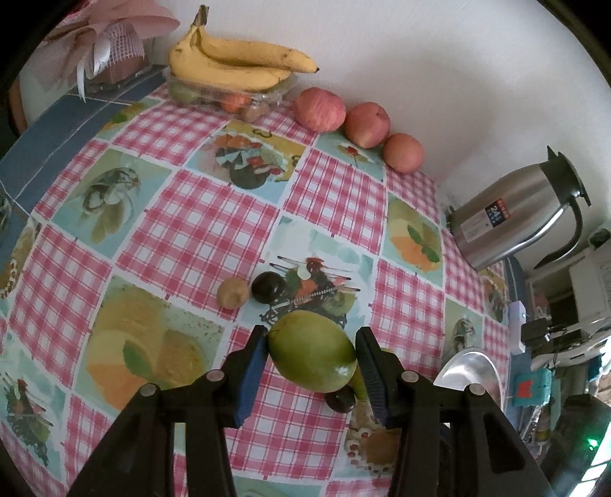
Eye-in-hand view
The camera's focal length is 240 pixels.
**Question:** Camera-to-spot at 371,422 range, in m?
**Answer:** 0.195m.

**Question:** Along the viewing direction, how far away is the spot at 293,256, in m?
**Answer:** 0.228m.

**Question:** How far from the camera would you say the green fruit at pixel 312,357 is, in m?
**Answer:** 0.102m.

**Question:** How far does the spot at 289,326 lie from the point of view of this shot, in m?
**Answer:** 0.107m.

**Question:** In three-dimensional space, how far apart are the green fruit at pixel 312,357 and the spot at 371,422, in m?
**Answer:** 0.159m.

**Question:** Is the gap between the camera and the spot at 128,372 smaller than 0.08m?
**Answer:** No.

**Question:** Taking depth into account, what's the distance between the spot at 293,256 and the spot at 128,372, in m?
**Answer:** 0.186m.

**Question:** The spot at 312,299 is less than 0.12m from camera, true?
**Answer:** No.

